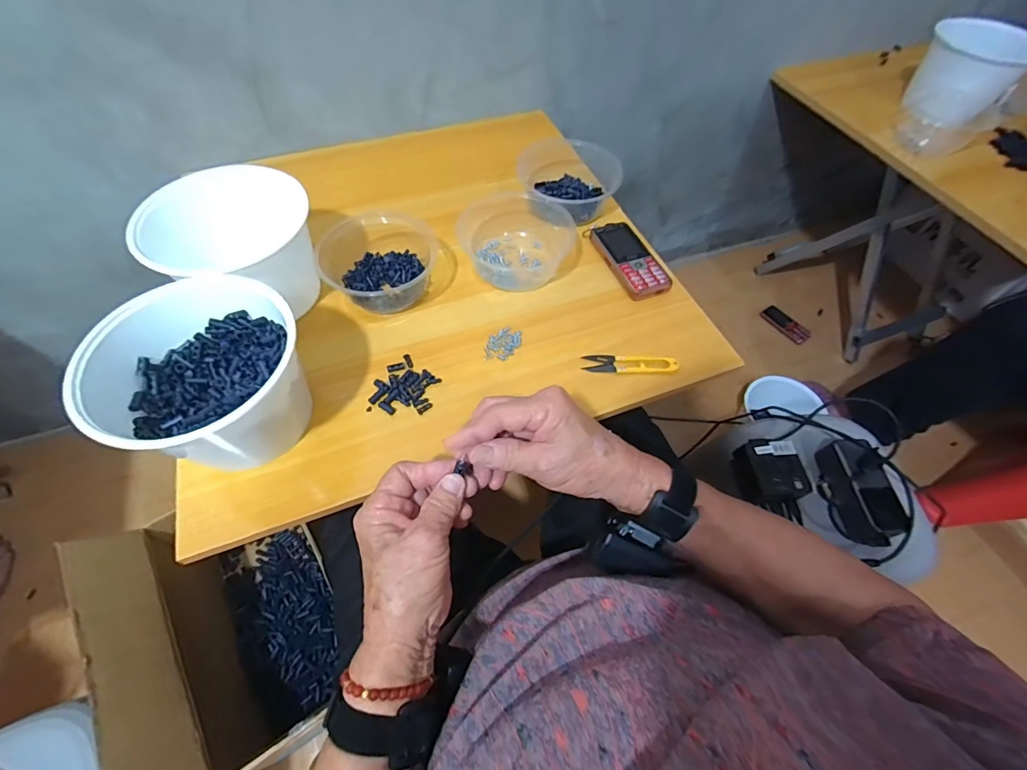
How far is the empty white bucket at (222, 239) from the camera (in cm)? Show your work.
Edge pixels: (127, 223), (320, 286)
Real size across the view ≈ 22.6 cm
Apparent size = √((320 − 127)² + (286 − 223)²) = 203 px
Focal length ≈ 440 px
Distance = focal length × real size / apparent size = 440 × 22.6 / 203 = 49.0 cm
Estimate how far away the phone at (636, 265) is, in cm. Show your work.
Edge pixels: (605, 225), (656, 294)
Real size across the view ≈ 11.4 cm
Apparent size = √((656 − 605)² + (294 − 225)²) = 86 px
Distance = focal length × real size / apparent size = 440 × 11.4 / 86 = 58.3 cm
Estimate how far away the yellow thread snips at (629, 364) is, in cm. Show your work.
Edge pixels: (581, 359), (678, 363)
Real size across the view ≈ 10.9 cm
Apparent size = √((678 − 581)² + (363 − 359)²) = 97 px
Distance = focal length × real size / apparent size = 440 × 10.9 / 97 = 49.4 cm
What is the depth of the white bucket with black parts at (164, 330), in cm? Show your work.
Edge pixels: (61, 392), (310, 392)
Real size across the view ≈ 23.2 cm
Apparent size = 310 − 61 = 249 px
Distance = focal length × real size / apparent size = 440 × 23.2 / 249 = 41.0 cm
